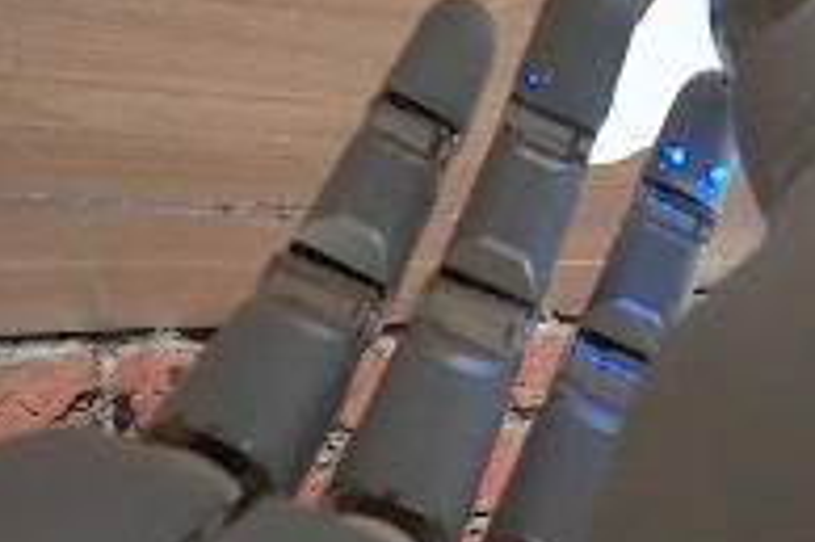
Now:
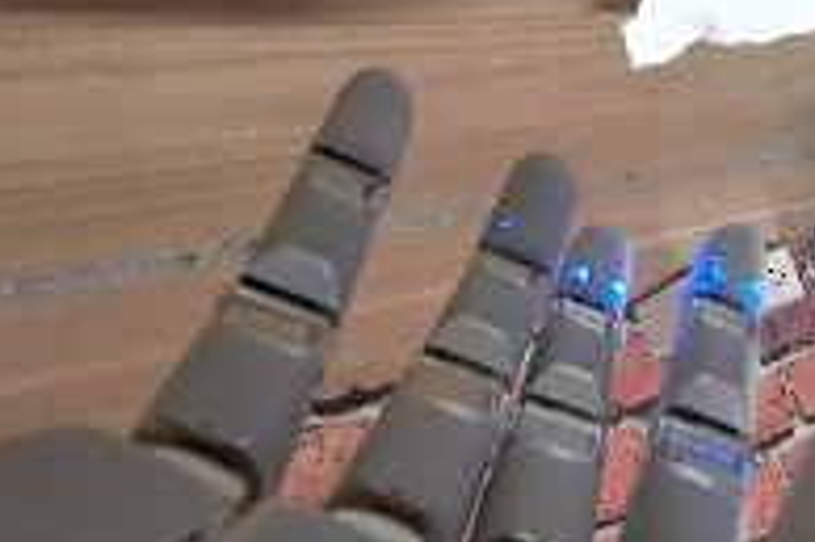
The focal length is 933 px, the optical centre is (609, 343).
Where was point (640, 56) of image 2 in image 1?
[599, 150]
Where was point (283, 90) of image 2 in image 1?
[298, 119]
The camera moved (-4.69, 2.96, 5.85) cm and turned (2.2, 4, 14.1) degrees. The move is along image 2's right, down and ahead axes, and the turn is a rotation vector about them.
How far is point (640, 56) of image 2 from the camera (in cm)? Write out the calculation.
In image 1: (599, 150)
Lens distortion: small, but non-square pixels can throw off triangulation
Depth ≈ 25.5 cm
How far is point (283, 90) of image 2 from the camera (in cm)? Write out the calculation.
In image 1: (298, 119)
Lens distortion: small, but non-square pixels can throw off triangulation
Depth ≈ 22.1 cm
